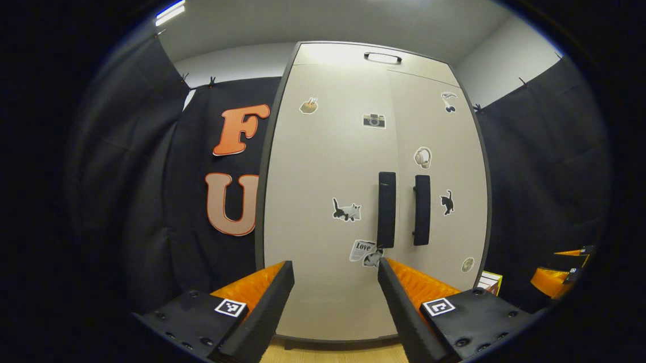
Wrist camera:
I'm checking: the surface at 322,118 further than 10 in from the camera?
Answer:
Yep.
How far off is the surface at 277,100 from the surface at 322,118? Use a full sentence.
Answer:
A straight line from the surface at 322,118 to the surface at 277,100 would be 5.5 in long.
If I'm looking through this camera, how far away is the surface at 277,100? Use a full sentence.
Answer:
The camera's distance to the surface at 277,100 comes out to 16.9 in.
Give the depth of the surface at 341,160 relative to the camera. Use a full sentence.
Answer:
From the look of it, the surface at 341,160 is 15.4 in from the camera.
Please tell me the depth of the surface at 205,159 as seen from the camera. Use a full sentence.
Answer:
In this image, the depth of the surface at 205,159 is roughly 37.2 in.
